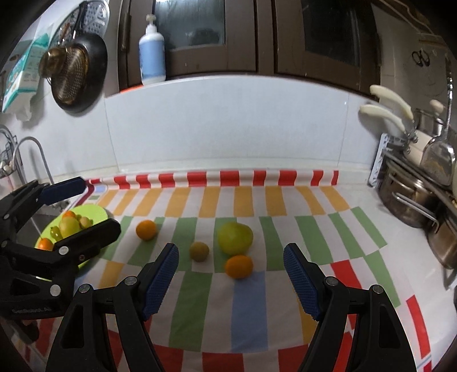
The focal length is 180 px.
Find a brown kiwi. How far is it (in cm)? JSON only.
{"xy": [199, 251], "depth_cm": 23.3}
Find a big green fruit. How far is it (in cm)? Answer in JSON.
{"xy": [234, 235], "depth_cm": 22.9}
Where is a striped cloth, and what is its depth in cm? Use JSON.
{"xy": [248, 309], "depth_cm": 17.8}
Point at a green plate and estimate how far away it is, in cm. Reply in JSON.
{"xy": [96, 213], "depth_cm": 30.4}
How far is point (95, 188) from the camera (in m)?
0.413
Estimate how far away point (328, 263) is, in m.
0.223
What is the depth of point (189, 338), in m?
0.145
